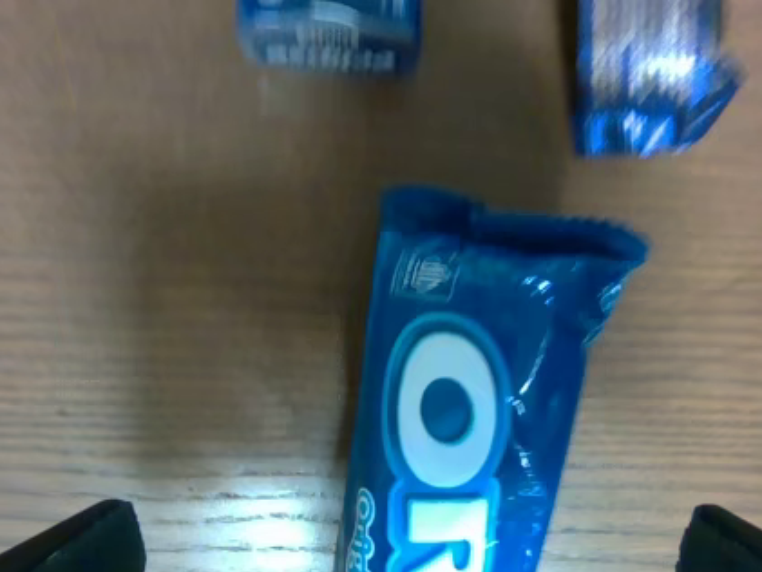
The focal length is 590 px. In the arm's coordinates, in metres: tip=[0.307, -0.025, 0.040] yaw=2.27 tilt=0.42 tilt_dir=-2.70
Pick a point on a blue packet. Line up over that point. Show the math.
Blue packet: at (496, 281)
Where the gripper would land: (392, 500)
Gap right in the image: about 0.019 m
Gap up in the image: about 0.041 m
Image right, in the arm's axes = (cos(yaw), sin(yaw)) = (cos(2.27), sin(2.27)) = (-0.644, 0.765)
Image up, in the arm's axes = (-sin(yaw), cos(yaw)) = (-0.765, -0.644)
Move = gap right * image right + gap up * image up = 0.019 * (-0.644, 0.765) + 0.041 * (-0.765, -0.644) = (-0.044, -0.012) m
New position = tip + move = (0.307, -0.025) + (-0.044, -0.012) = (0.263, -0.037) m
Distance to move = sqrt((-0.044)^2 + (-0.012)^2) = 0.046 m
Lined up before moving (within 0.02 m)? 0.046 >= 0.02, so no
